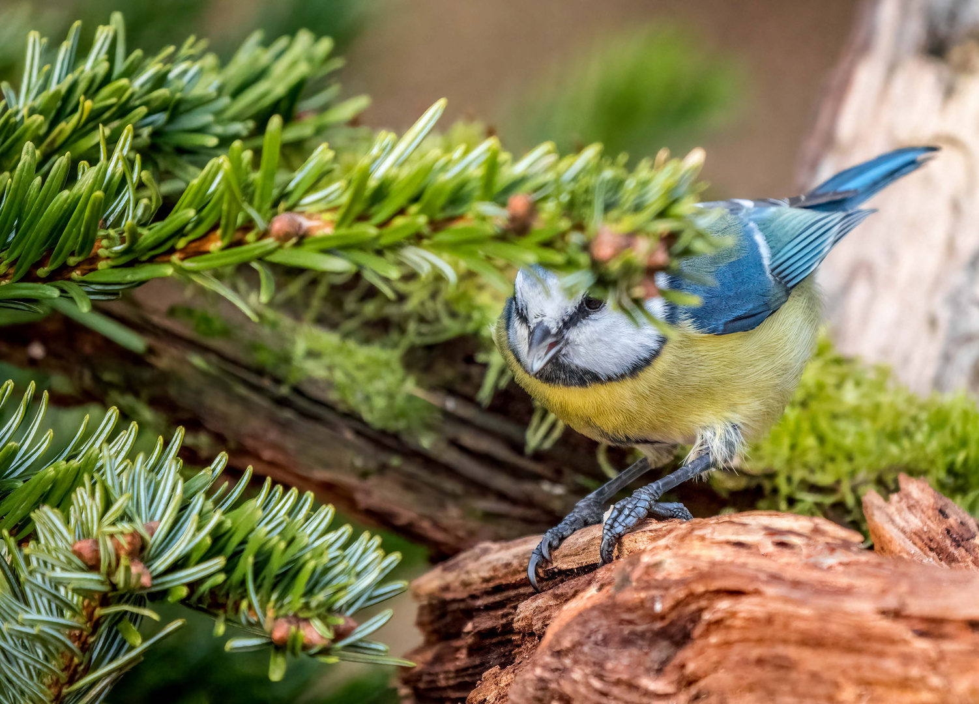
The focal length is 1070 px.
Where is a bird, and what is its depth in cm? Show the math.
Location: (697, 354)
Endpoints: (528, 561), (928, 146)
Apparent size = √((928 − 528)² + (561 − 146)²) = 576 px
Actual size ≈ 11.2 cm
Distance = focal length × actual size ÷ apparent size = 1070 × 11.2 ÷ 576 = 20.8 cm
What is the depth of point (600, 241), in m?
0.128
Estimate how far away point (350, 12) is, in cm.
24.0
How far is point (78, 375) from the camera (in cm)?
22.1
